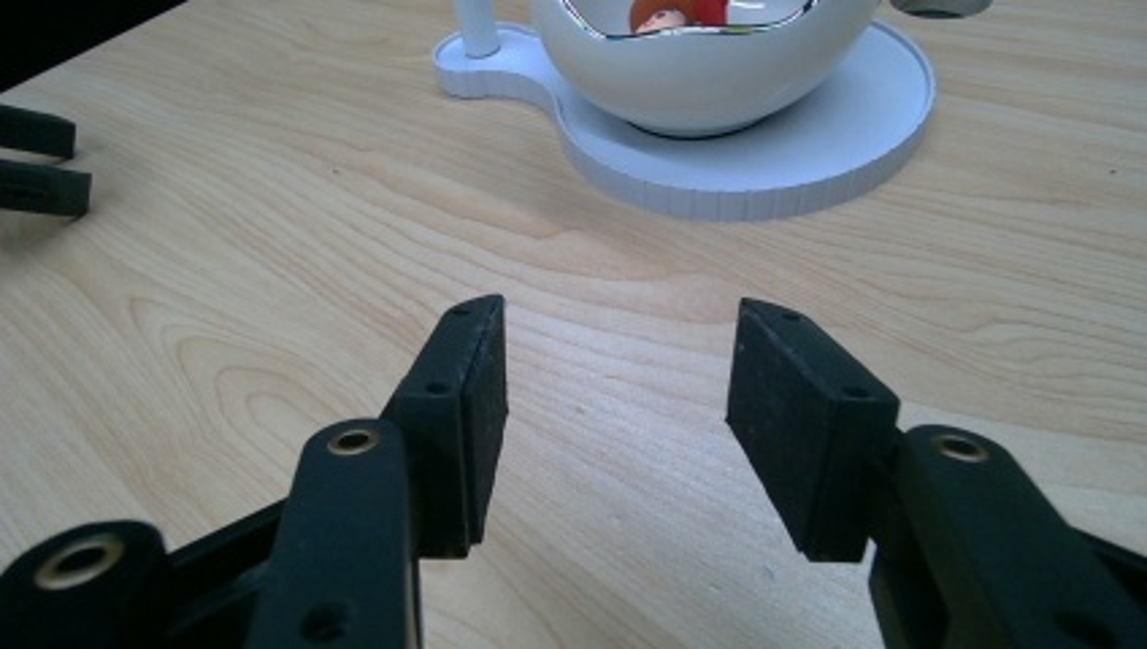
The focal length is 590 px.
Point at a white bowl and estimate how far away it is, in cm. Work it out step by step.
Pixel: (691, 82)
Opposite edges: (558, 68), (831, 68)
Size in pixels = 831 − 558 = 273 px
Physical size ≈ 10.2 cm
Distance from the camera = focal length × physical size / size in pixels = 590 × 10.2 / 273 = 22.0 cm
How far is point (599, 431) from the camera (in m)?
0.185
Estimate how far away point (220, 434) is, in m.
0.205
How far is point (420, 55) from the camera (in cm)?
37.0
